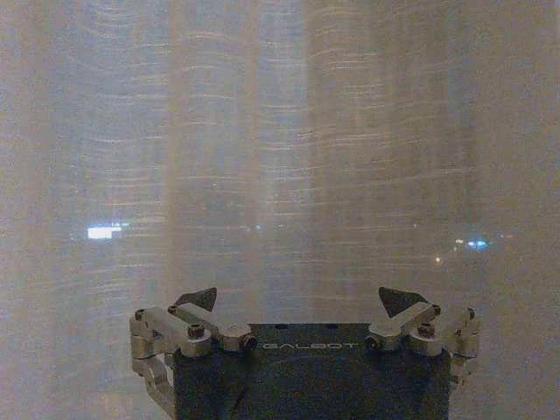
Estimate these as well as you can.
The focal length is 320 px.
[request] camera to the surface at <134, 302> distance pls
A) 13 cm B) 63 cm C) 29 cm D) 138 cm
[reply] C) 29 cm
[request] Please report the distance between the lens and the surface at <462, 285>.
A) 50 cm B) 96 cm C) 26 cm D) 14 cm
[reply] C) 26 cm
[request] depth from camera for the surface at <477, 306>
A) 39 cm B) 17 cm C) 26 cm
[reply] C) 26 cm
